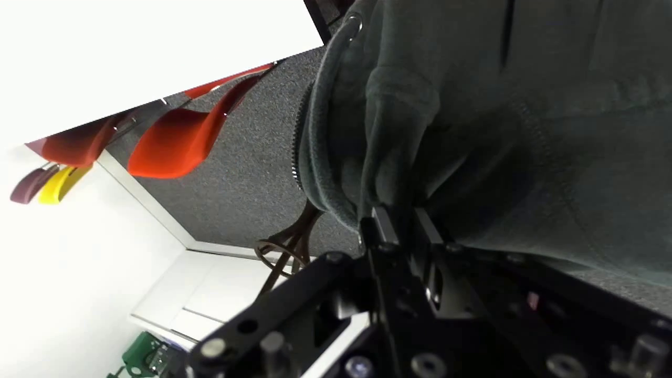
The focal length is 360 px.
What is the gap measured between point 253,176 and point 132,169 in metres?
1.210

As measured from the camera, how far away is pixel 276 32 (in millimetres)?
516

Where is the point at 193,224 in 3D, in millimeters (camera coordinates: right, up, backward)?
(-1288, -337, -3375)

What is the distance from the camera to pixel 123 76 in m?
0.772

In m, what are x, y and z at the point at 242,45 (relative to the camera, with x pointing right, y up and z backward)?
(-0.137, 0.223, -0.561)

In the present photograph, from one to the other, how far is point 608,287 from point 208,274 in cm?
278.2

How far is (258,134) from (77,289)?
2.113 m

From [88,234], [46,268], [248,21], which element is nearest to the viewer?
[248,21]

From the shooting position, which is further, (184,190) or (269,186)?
(184,190)

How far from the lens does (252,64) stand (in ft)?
1.906

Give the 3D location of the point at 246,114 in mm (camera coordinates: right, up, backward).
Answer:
(-438, 388, -1870)

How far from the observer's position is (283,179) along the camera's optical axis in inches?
84.59

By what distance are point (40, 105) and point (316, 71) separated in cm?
93.3

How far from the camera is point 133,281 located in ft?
10.417

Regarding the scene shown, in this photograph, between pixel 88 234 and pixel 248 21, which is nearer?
pixel 248 21

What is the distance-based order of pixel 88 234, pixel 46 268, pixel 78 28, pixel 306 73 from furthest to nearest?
pixel 88 234, pixel 46 268, pixel 306 73, pixel 78 28

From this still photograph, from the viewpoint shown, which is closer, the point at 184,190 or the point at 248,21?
the point at 248,21

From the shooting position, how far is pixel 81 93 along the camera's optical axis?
2.976 ft

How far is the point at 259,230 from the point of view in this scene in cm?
281.6

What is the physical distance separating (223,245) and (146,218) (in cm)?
73.8

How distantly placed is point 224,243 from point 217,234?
0.469ft

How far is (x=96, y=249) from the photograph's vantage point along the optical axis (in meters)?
2.946

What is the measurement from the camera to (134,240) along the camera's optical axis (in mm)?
3201
